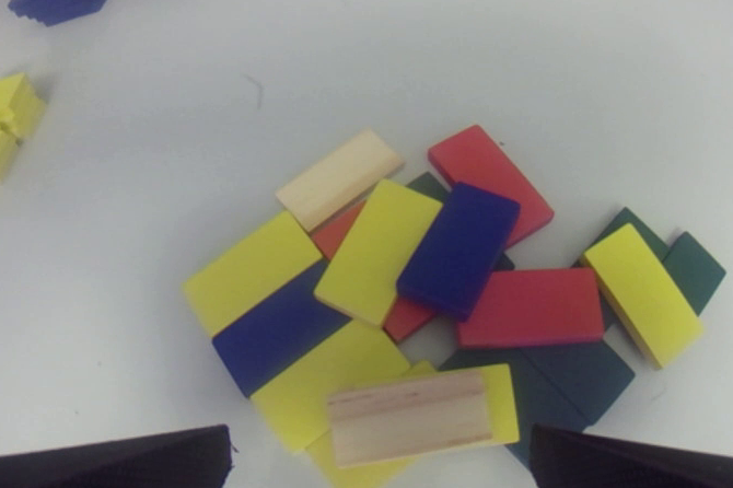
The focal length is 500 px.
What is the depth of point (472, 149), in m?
0.158
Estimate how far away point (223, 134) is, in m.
0.172
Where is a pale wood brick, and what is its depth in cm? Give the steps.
Position in the image: (411, 416)
Edge pixels: (332, 430), (487, 404)
Size in pixels = sqrt((487 - 332)**2 + (430 - 404)**2) = 157 px
Physical size ~ 4.0 cm
Distance = focal length * physical size / size in pixels = 500 * 4.0 / 157 = 12.7 cm
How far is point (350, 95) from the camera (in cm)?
17.4
